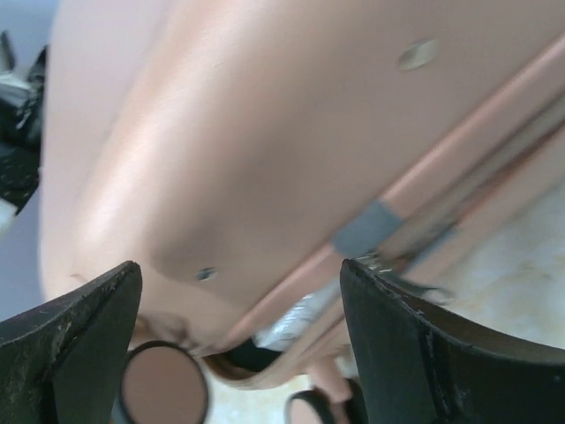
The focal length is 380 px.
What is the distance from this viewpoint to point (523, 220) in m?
0.247

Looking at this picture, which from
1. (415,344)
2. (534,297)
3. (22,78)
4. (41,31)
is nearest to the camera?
(415,344)

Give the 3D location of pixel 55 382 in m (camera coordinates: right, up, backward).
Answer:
(-0.048, -0.036, -0.077)

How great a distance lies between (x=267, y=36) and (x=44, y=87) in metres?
0.450

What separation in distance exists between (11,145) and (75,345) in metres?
0.512

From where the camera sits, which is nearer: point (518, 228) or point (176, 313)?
point (176, 313)

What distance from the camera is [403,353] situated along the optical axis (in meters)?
0.093

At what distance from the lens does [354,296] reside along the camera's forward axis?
0.133 meters

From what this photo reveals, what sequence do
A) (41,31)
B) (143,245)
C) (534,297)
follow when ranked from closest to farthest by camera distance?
(143,245)
(534,297)
(41,31)

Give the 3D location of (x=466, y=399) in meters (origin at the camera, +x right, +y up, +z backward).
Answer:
(0.031, -0.032, -0.067)

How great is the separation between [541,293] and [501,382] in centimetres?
21.4

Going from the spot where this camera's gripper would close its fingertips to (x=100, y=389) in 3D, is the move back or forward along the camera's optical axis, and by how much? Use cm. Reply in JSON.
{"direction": "back", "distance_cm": 4.7}

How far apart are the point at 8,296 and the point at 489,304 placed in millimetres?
813

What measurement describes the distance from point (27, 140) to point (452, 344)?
0.567 m

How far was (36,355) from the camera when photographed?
0.070m

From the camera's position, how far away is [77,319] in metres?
0.088

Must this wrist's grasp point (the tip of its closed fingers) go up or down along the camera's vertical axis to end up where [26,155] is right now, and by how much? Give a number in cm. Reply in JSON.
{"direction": "up", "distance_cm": 9.7}

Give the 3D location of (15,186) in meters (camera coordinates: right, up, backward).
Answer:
(-0.344, 0.033, -0.462)

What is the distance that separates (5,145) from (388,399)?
55.8 cm

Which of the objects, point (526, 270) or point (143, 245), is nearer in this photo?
point (143, 245)

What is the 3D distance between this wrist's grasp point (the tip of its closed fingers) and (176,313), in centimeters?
4.7

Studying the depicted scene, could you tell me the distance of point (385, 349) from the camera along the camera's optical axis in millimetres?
105

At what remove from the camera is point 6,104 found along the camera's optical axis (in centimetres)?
47.8

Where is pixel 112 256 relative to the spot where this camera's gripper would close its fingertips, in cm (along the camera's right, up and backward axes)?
(-5.5, 0.3, -0.7)

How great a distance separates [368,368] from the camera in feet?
0.387

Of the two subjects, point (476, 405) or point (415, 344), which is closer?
point (476, 405)

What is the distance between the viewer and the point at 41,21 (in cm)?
60.2
